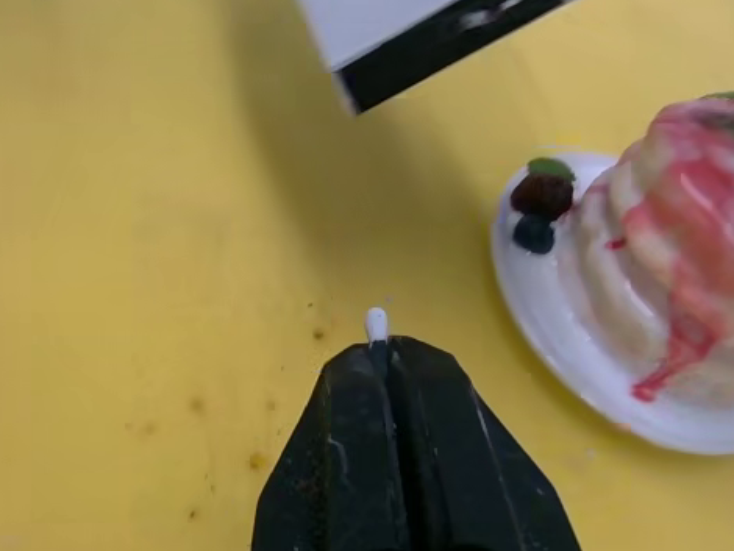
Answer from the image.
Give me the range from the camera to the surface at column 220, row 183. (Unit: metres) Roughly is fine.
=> 0.20
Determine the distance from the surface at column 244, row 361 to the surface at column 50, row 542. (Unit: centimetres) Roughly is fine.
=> 6
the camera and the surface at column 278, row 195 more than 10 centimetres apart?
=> Yes
